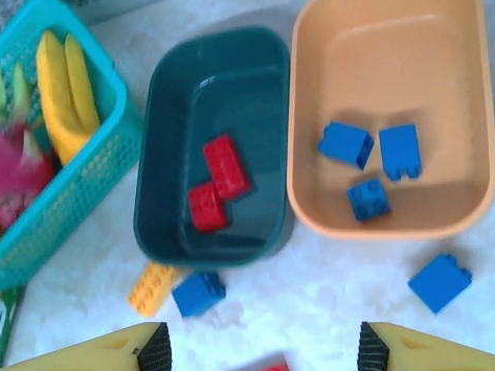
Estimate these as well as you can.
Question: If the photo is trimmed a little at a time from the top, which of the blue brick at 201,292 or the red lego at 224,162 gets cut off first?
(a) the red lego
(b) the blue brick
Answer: a

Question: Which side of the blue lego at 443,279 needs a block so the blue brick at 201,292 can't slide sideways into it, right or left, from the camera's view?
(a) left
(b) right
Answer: a

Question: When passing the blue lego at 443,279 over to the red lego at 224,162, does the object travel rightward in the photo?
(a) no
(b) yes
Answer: a

